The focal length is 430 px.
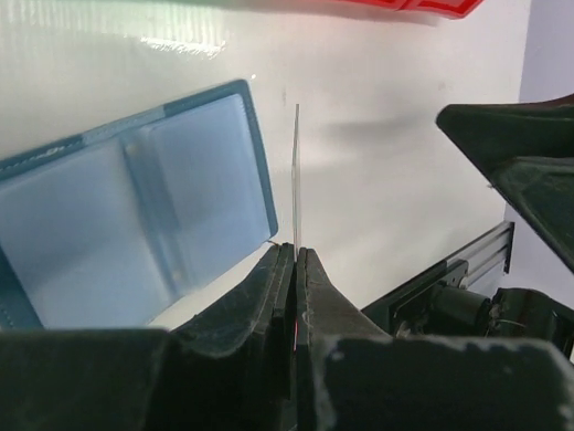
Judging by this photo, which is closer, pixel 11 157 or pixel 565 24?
pixel 11 157

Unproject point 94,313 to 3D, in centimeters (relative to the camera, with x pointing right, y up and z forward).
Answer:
(-8.9, -4.5, 20.5)

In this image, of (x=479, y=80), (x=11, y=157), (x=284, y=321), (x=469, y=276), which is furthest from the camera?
(x=469, y=276)

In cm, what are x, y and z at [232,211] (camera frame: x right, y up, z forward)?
(-3.2, 0.2, 25.7)

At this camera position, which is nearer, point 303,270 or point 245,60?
point 303,270

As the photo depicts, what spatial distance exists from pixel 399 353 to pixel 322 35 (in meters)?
0.294

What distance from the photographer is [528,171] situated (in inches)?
6.62

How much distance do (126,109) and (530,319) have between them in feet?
1.347

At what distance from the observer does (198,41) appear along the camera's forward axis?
22.5 cm

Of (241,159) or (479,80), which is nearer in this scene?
(241,159)

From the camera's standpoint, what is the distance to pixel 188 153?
0.228 meters

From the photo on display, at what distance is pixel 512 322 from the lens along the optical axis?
0.424 meters

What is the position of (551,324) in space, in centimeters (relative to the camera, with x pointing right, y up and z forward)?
(25.9, -10.7, 40.9)

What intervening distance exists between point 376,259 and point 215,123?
230 millimetres

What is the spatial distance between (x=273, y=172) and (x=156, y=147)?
90 mm

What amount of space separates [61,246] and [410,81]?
1.054ft

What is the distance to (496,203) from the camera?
64.1 cm

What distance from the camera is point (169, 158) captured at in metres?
0.221

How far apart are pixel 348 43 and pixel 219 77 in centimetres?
12.4

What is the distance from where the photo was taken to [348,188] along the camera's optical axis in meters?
0.349

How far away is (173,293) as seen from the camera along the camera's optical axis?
239 mm

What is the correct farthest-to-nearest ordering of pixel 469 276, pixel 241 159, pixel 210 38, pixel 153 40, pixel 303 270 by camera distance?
pixel 469 276
pixel 241 159
pixel 210 38
pixel 153 40
pixel 303 270

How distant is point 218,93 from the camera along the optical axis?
239 millimetres
